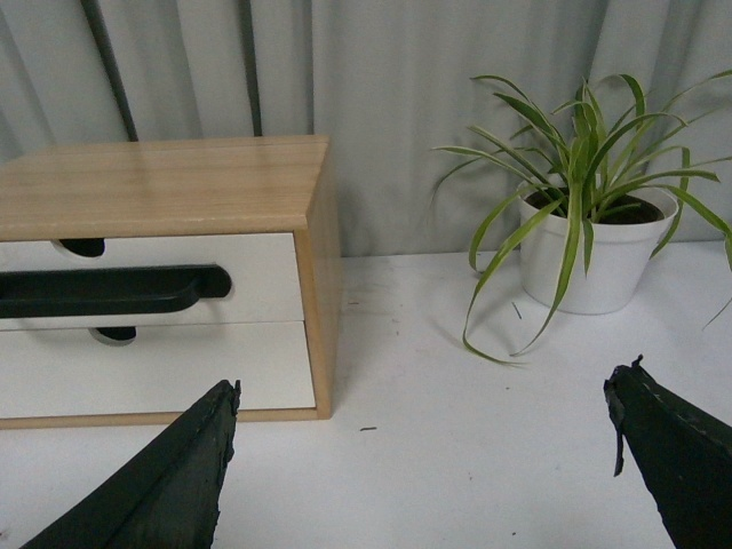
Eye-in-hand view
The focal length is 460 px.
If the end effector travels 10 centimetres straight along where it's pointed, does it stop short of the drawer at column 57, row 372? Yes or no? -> yes
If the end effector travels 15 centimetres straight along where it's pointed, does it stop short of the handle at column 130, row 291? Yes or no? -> yes
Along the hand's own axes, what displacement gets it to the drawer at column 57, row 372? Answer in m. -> left 0.287 metres / down 0.206 metres / forward 0.234 metres
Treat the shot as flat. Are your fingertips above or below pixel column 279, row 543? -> above
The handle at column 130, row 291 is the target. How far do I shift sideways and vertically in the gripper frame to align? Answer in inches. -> left 7.1 inches / down 4.1 inches
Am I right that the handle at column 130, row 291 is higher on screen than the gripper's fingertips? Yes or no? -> yes
